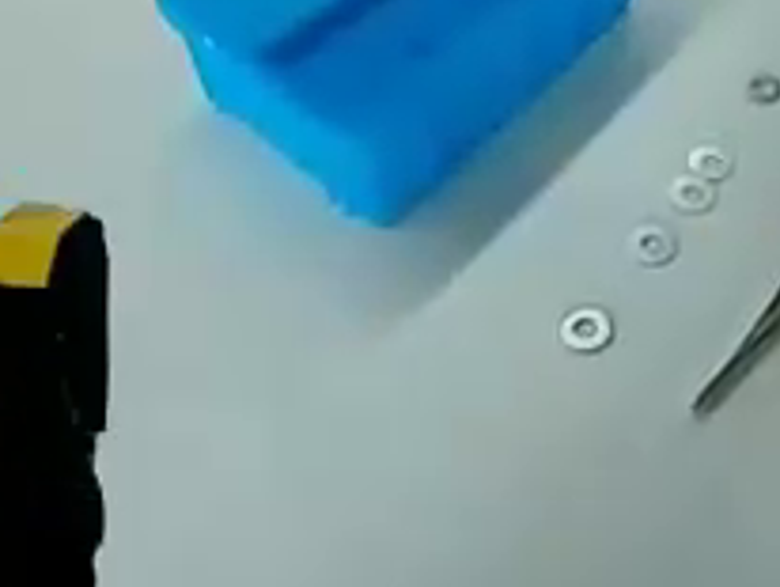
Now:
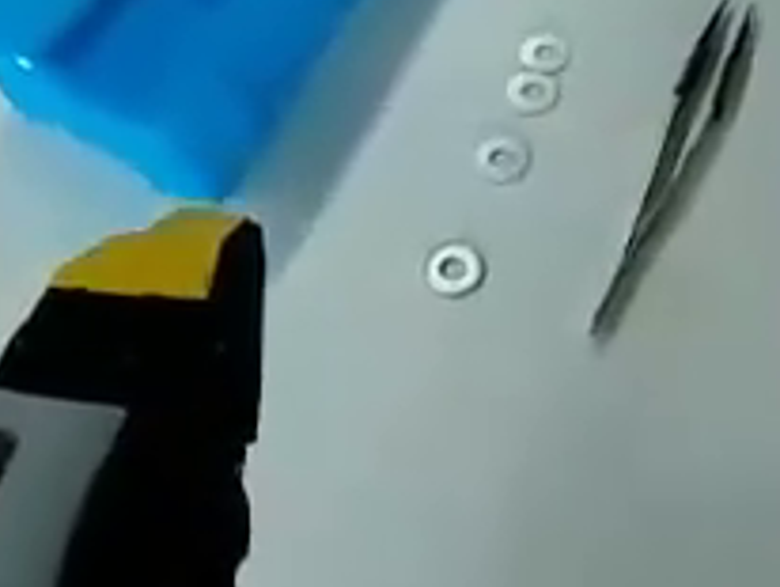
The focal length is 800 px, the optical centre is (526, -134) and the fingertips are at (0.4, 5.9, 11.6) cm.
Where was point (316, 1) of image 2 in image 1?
[518, 75]
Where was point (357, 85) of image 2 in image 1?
[537, 154]
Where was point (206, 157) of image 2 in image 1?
[389, 185]
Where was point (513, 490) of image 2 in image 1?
[588, 530]
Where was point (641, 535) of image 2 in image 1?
out of view
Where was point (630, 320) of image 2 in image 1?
[732, 403]
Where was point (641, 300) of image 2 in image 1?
[746, 388]
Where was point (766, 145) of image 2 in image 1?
out of view
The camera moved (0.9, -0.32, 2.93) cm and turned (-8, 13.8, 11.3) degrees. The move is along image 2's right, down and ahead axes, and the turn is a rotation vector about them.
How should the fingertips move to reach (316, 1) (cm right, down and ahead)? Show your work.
Match in image 1: (518, 75)
Lens distortion: too large to triangulate
Depth by eye ≈ 25.3 cm
Right of the camera ≈ -6.9 cm
Down from the camera ≈ 4.4 cm
Offset = (right, down, depth) − fingertips = (-6.9, 4.4, 25.3) − (0.4, 5.9, 11.6) = (-7.3, -1.5, 13.7) cm
If I closed now, would that point be between the fingertips? no
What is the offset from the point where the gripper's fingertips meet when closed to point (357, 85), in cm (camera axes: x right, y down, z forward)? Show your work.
Match in image 1: (537, 154)
Lens distortion: too large to triangulate
Depth by eye ≈ 24.9 cm
Right of the camera ≈ -5.5 cm
Down from the camera ≈ 7.1 cm
Offset = (right, down, depth) − fingertips = (-5.5, 7.1, 24.9) − (0.4, 5.9, 11.6) = (-5.9, 1.2, 13.3) cm
If I closed now, would that point be between the fingertips? no
